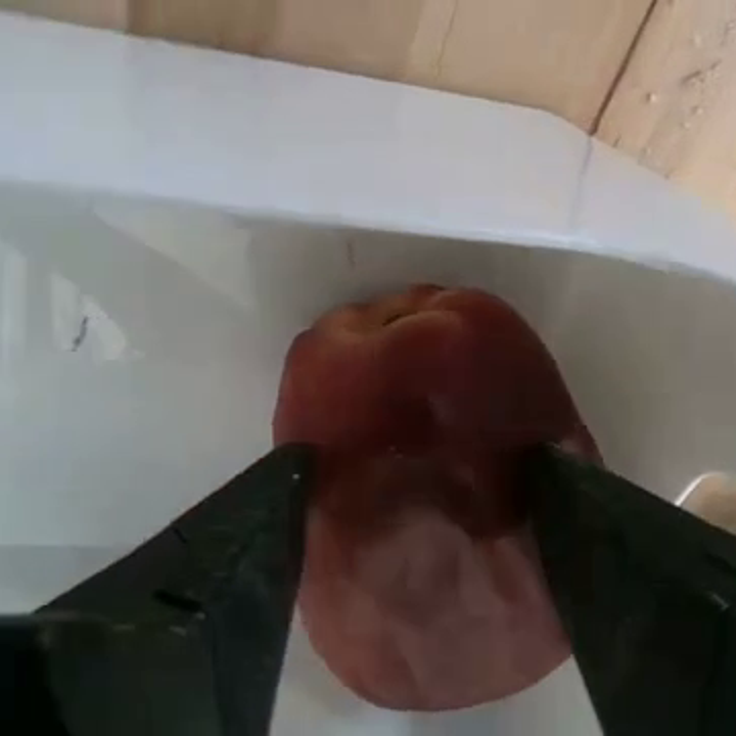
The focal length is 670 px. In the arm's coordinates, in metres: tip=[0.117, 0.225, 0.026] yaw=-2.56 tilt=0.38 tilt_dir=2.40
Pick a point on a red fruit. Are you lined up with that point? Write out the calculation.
Red fruit: pixel (426, 491)
Where the gripper would land: (432, 479)
Gap right in the image ≈ -0.002 m
Gap up in the image ≈ 0.005 m
Image right, in the arm's axes = (cos(yaw), sin(yaw)) = (cos(-2.56), sin(-2.56)) = (-0.836, -0.549)
Image up, in the arm's axes = (-sin(yaw), cos(yaw)) = (0.549, -0.836)
Move = gap right × image right + gap up × image up = -0.002 × (-0.836, -0.549) + 0.005 × (0.549, -0.836) = (0.004, -0.003) m
Target = tip + move = (0.117, 0.225) + (0.004, -0.003) = (0.121, 0.222) m
Length of the move = √(0.004² + (-0.003)²) = 0.005 m
Lined up (within 0.02 m)? 0.005 < 0.02, so yes
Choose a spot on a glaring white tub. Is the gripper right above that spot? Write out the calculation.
Glaring white tub: pixel (29, 246)
Where the gripper would land: (432, 479)
Gap right in the image ≈ -0.064 m
Gap up in the image ≈ 0.029 m
Image right, in the arm's axes = (cos(yaw), sin(yaw)) = (cos(-2.56), sin(-2.56)) = (-0.836, -0.549)
Image up, in the arm's axes = (-sin(yaw), cos(yaw)) = (0.549, -0.836)
Move = gap right × image right + gap up × image up = -0.064 × (-0.836, -0.549) + 0.029 × (0.549, -0.836) = (0.069, 0.011) m
Target = tip + move = (0.117, 0.225) + (0.069, 0.011) = (0.186, 0.236) m
Length of the move = √(0.069² + 0.011²) = 0.070 m
Lined up (within 0.02 m)? 0.070 ≥ 0.02, so no
